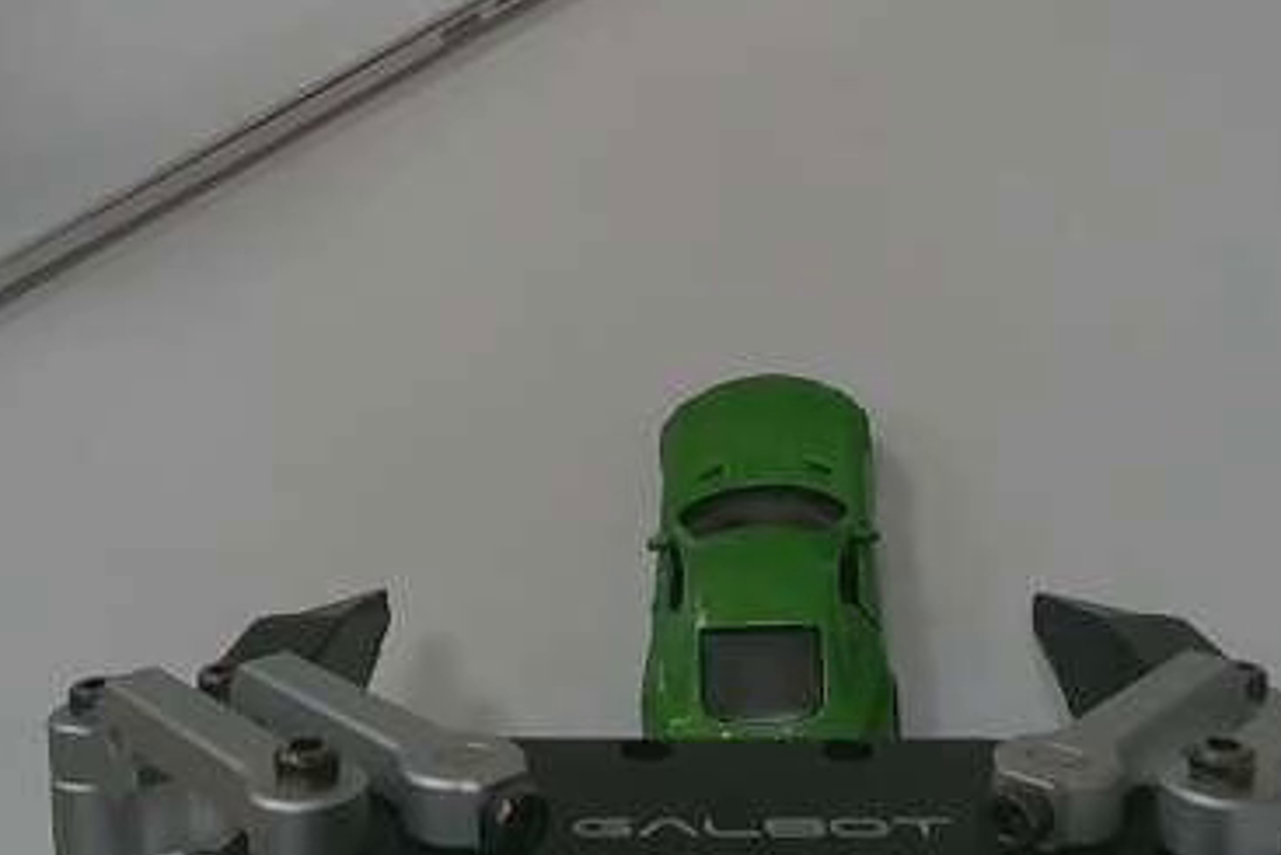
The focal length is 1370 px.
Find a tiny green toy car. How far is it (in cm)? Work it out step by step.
Pixel: (769, 647)
Edges: (657, 558), (870, 558)
Size in pixels = 870 - 657 = 213 px
True size ≈ 3.2 cm
Distance = focal length × true size / size in pixels = 1370 × 3.2 / 213 = 20.6 cm
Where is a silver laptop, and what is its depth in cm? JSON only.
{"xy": [15, 1], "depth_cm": 37.2}
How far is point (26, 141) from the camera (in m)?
0.33
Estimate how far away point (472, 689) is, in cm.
21.8
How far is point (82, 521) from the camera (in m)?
0.25
